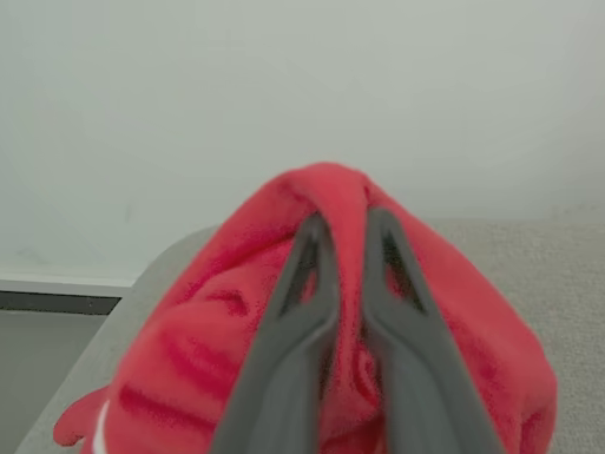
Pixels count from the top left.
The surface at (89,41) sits 0.655 meters from the camera.
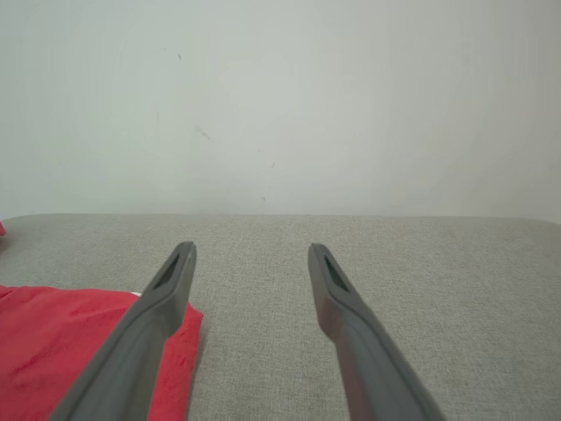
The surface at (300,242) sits 0.385 meters from the camera.
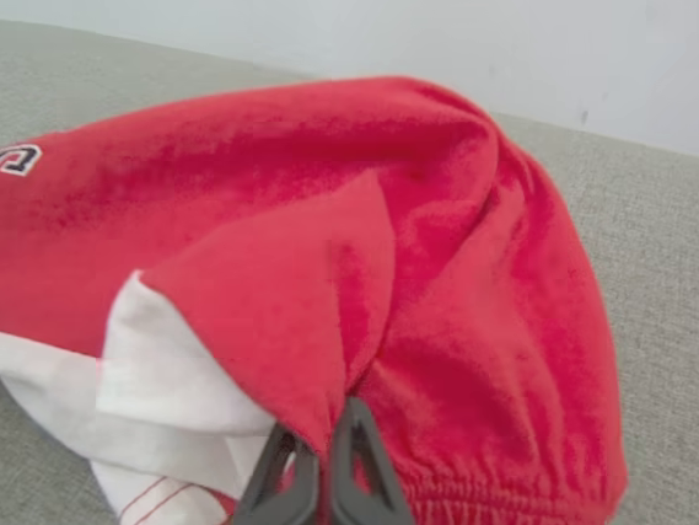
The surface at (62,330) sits 0.133 meters from the camera.
